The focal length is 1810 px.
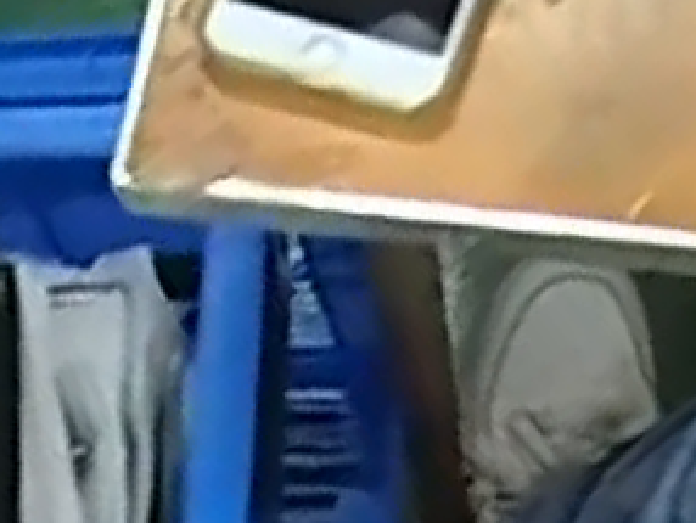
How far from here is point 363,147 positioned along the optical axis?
0.539m

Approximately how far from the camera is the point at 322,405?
1186 millimetres

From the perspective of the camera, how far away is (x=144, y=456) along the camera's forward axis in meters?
0.611

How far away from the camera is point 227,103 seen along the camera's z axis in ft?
1.779

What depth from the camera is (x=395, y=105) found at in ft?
1.755

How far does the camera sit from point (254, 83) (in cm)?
54.2

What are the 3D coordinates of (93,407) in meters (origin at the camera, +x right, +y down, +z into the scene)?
(-0.082, 0.047, 0.594)

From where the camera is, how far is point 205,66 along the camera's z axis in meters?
0.546

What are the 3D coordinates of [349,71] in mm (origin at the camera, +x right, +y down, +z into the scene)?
(0, -56, 538)

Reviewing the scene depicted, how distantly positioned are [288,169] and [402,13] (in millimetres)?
60

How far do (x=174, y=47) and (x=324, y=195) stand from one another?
6.7 cm

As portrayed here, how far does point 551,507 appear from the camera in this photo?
36.90 inches

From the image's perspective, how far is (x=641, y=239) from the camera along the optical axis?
516mm

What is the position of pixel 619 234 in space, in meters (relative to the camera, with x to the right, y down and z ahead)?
(0.078, -0.008, 0.516)
